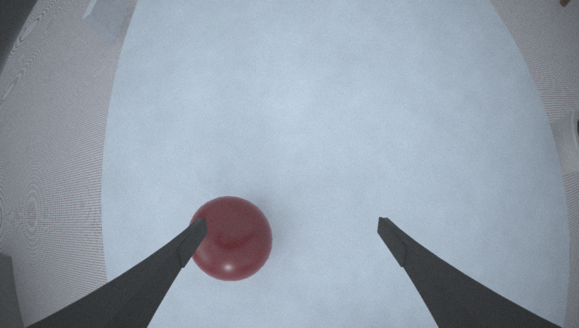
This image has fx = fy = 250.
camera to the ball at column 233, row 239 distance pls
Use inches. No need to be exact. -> 6
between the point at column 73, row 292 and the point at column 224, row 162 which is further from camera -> point at column 73, row 292
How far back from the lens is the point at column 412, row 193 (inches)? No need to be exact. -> 9
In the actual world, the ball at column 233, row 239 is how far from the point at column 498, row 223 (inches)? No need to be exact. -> 11
